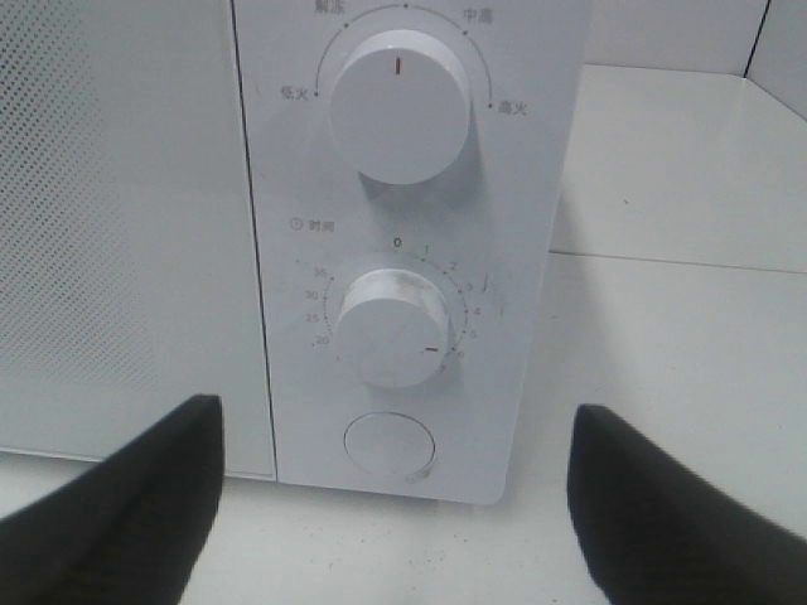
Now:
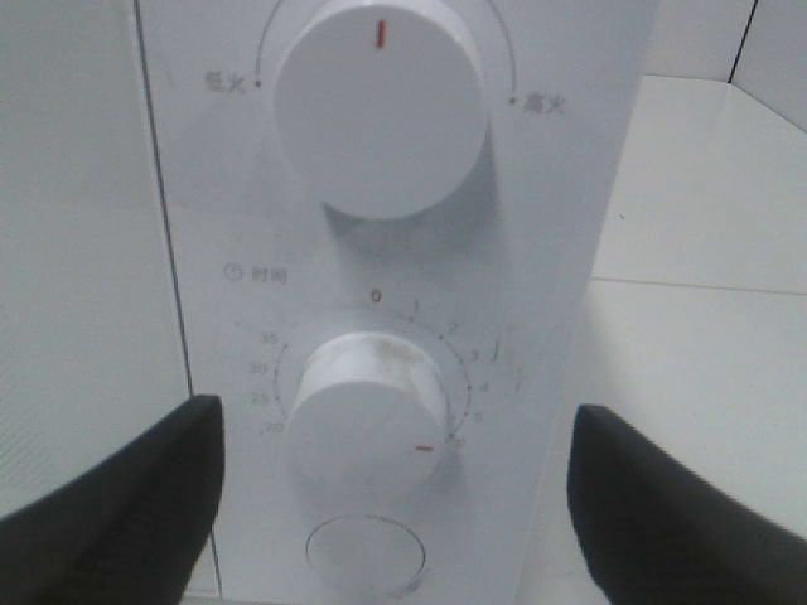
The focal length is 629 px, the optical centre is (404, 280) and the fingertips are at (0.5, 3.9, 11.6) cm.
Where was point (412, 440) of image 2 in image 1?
[423, 343]
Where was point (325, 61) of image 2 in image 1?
[363, 82]
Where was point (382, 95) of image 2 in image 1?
[399, 104]
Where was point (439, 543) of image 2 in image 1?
[445, 436]
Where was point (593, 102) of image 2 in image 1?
[546, 108]
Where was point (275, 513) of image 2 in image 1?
[321, 409]
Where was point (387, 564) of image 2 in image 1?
[406, 452]
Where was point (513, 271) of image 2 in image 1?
[496, 225]
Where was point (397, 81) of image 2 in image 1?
[409, 95]
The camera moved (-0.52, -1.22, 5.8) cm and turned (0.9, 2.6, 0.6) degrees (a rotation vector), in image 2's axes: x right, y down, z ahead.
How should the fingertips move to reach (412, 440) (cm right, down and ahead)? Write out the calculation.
In image 1: (423, 343)
Lens distortion: small
Corrected for the turn = (423, 343) rotated by (-0.9, -2.6, -0.6) degrees = (395, 353)
Disparity in y = 353 - 440 = -87 px
Pixels from centre = 353 - 280 = 73 px
Depth = (focal length × move down - pixels from centre × move ahead) / disparity = (629 × (-1.22) - 73 × 5.8) / (-87) = (-767.38 - 423.4) / (-87) = -1190.78 / (-87) = 13.7 cm
Right of the camera = (x - centre x) × depth / focal length = (412 - 404) × 13.7 / 629 = 0.2 cm
Down from the camera = (y - centre y) × depth / focal length = (440 - 280) × 13.7 / 629 = 3.5 cm
Offset = (right, down, depth) - fingertips = (0.2, 3.5, 13.7) - (0.5, 3.9, 11.6) = (-0.3, -0.4, 2.1) cm
Is that point where the fingertips would close? no
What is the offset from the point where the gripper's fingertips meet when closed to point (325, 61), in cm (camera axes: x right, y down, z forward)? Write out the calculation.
In image 1: (363, 82)
Lens distortion: small
Corrected for the turn = (363, 82) rotated by (-0.9, -2.6, -0.6) degrees = (332, 93)
Disparity in y = 93 - 61 = 32 px
Pixels from centre = 93 - 280 = -187 px
Depth = (focal length × move down - pixels from centre × move ahead) / disparity = (629 × (-1.22) - (-187) × 5.8) / 32 = (-767.38 - (-1084.6)) / 32 = 317.22 / 32 = 9.9 cm
Right of the camera = (x - centre x) × depth / focal length = (325 - 404) × 9.9 / 629 = -1.2 cm
Down from the camera = (y - centre y) × depth / focal length = (61 - 280) × 9.9 / 629 = -3.4 cm
Offset = (right, down, depth) - fingertips = (-1.2, -3.4, 9.9) - (0.5, 3.9, 11.6) = (-1.7, -7.3, -1.7) cm
Is that point where the fingertips would close? no
